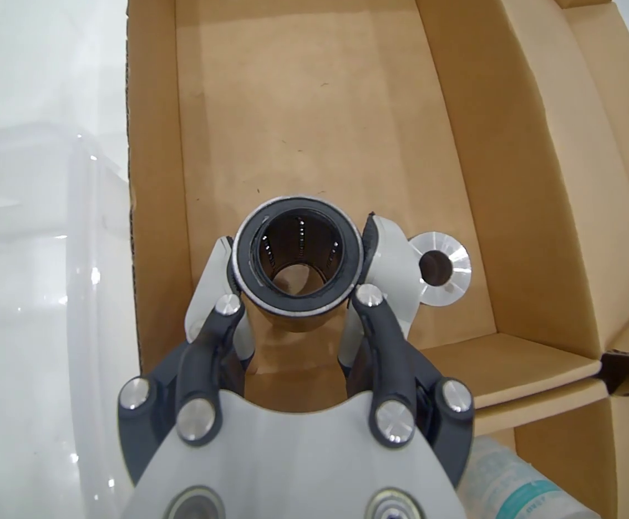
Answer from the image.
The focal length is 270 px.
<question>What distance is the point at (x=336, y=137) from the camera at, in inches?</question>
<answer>about 7.4 in</answer>
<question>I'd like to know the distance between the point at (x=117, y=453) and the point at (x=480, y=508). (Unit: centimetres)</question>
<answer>about 20.7 cm</answer>
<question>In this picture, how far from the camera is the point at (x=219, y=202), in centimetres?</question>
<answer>about 17.8 cm</answer>
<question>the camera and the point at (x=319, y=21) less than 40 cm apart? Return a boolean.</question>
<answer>true</answer>
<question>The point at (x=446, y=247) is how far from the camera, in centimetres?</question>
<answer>about 13.7 cm</answer>
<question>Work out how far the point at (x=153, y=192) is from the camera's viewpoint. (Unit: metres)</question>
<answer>about 0.131 m</answer>
